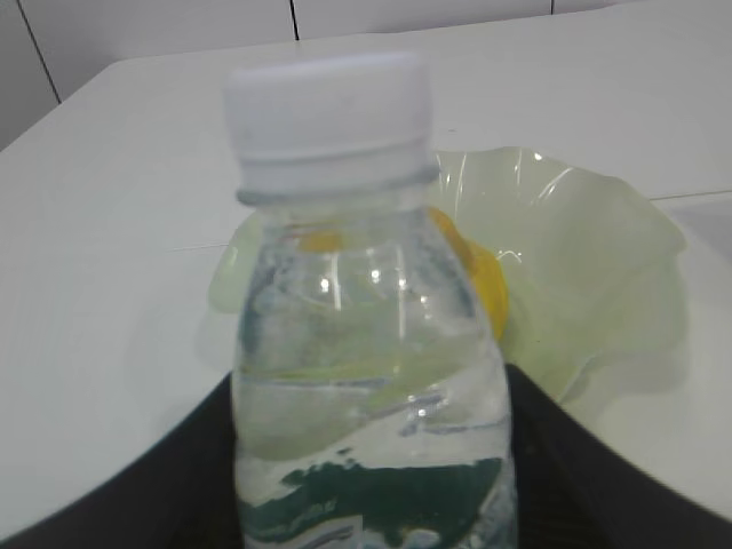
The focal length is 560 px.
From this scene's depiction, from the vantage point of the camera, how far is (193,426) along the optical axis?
0.298ft

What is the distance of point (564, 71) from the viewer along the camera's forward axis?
0.643m

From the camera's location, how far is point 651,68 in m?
0.619

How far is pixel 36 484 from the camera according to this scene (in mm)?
246

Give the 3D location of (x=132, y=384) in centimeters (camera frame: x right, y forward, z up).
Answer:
(-12.1, 29.1, -6.6)

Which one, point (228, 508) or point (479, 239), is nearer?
point (228, 508)

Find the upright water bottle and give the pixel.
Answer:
[366, 379]

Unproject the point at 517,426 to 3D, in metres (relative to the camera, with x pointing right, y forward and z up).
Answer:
(0.025, 0.095, -0.029)

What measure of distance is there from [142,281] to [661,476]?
0.309 m

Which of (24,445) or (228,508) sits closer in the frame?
(228,508)

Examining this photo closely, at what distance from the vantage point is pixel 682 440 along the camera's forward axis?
9.02 inches

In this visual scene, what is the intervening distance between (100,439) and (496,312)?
193 mm

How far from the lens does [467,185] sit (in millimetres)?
360

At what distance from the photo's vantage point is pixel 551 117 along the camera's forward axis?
0.536m

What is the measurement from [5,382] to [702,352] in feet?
1.163

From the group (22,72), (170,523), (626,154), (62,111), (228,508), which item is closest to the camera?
(170,523)

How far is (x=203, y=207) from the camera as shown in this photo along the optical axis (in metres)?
0.451

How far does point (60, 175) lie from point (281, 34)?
45.5 cm
